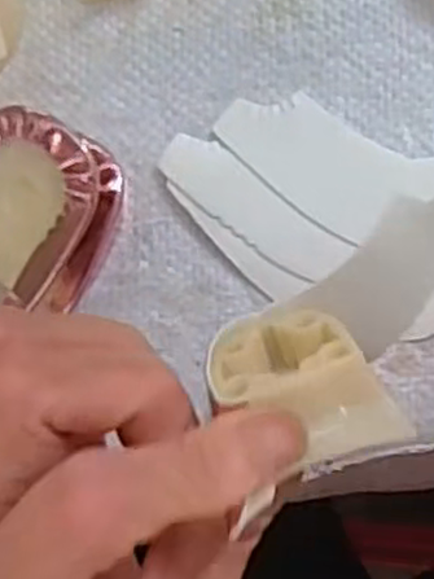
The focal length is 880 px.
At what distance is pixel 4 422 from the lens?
0.161 metres

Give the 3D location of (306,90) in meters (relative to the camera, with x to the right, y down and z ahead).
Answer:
(0.028, -0.062, 0.272)

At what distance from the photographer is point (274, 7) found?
27.5 cm

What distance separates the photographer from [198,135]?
10.80 inches

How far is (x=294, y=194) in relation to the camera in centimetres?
26.3

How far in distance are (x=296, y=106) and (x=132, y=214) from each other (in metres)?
0.060

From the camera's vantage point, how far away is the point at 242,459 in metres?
0.159

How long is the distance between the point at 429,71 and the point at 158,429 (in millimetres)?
155

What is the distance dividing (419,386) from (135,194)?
10.4 centimetres

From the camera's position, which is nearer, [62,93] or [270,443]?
[270,443]

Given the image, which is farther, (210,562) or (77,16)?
(77,16)

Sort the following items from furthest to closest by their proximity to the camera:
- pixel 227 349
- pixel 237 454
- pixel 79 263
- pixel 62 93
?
1. pixel 62 93
2. pixel 79 263
3. pixel 227 349
4. pixel 237 454

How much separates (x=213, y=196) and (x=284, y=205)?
0.022 meters

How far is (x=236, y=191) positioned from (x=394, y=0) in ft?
0.253

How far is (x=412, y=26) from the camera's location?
26.8cm

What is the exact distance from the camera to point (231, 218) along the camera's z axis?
0.869 ft

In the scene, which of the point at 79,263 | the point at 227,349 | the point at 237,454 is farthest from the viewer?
the point at 79,263

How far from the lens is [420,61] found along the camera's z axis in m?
0.267

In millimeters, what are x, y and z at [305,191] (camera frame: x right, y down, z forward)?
(27, -30, 263)

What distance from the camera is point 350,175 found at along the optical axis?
26.3cm

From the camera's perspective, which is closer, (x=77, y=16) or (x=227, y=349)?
(x=227, y=349)

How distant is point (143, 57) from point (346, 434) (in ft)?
0.523

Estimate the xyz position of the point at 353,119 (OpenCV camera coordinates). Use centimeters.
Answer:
(4.2, -5.2, 26.8)
